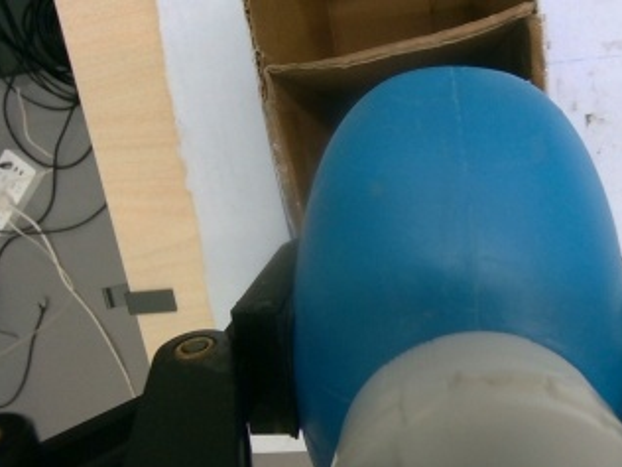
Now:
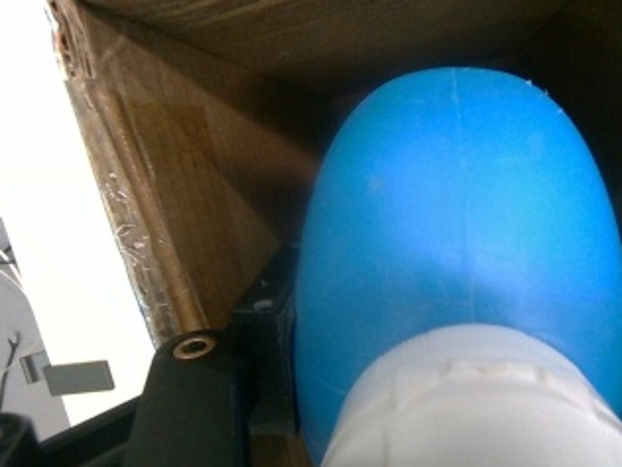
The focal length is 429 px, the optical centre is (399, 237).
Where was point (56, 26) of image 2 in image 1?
[260, 83]
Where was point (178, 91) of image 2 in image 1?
[290, 104]
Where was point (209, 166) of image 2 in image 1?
[299, 139]
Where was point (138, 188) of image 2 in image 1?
[282, 145]
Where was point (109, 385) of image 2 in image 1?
[174, 308]
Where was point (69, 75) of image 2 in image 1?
[263, 101]
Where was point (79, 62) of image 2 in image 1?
[267, 96]
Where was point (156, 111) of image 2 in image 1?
[284, 114]
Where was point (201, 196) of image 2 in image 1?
[297, 152]
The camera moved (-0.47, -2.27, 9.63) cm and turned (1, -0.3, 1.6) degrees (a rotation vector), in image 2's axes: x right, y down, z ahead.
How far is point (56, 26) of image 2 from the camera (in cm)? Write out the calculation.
Match in image 1: (260, 83)
Lens distortion: small
Corrected for the turn = (260, 83) rotated by (-1, 0.3, -1.6) degrees = (259, 96)
Shift in x = 259 - 56 = 203 px
Pixels from centre = 259 - 399 = -140 px
Depth = (focal length * move right - pixels from centre * move ahead) / shift = (429 * (-0.47) - (-140) * 9.63) / 203 = (-201.63 - (-1348.2)) / 203 = 1146.57 / 203 = 5.6 cm
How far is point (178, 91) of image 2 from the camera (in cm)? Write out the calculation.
Match in image 1: (290, 104)
Lens distortion: small
Corrected for the turn = (290, 104) rotated by (-1, 0.3, -1.6) degrees = (289, 115)
Shift in x = 289 - 178 = 111 px
Pixels from centre = 289 - 399 = -110 px
Depth = (focal length * move right - pixels from centre * move ahead) / shift = (429 * (-0.47) - (-110) * 9.63) / 111 = (-201.63 - (-1059.3)) / 111 = 857.67 / 111 = 7.7 cm
